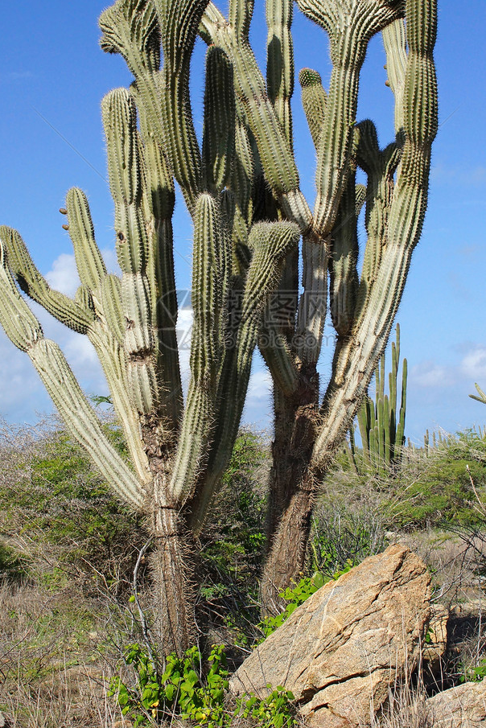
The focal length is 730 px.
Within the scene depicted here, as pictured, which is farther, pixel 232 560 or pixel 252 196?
pixel 232 560

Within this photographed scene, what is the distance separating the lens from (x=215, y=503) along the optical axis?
21.9 feet

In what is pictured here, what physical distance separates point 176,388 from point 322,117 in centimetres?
271

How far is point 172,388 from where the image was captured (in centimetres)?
497

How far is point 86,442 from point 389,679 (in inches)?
96.7

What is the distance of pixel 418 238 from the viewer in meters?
5.52

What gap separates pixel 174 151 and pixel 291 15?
2.32 m

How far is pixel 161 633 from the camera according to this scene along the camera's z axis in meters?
4.70

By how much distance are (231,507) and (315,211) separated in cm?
330

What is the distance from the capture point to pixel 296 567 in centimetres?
545

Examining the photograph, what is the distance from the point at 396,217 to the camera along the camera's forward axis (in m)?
5.48

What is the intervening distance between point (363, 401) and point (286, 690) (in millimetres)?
2195

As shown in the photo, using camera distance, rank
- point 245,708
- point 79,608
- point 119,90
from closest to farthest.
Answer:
point 245,708 → point 119,90 → point 79,608

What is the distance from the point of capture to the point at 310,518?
5.58 m

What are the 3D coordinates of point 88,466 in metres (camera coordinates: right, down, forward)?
(-1.58, 1.05, 7.54)

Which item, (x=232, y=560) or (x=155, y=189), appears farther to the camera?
(x=232, y=560)

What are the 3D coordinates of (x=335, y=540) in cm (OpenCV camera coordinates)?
(83, 156, 657)

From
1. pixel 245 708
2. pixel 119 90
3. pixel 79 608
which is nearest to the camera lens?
pixel 245 708

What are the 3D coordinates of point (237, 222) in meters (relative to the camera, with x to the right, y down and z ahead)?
(-0.04, -1.07, 5.46)

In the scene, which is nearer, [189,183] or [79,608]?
[189,183]

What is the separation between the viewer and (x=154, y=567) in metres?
4.79

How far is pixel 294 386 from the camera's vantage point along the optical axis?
212 inches

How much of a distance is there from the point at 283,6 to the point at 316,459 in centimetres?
377
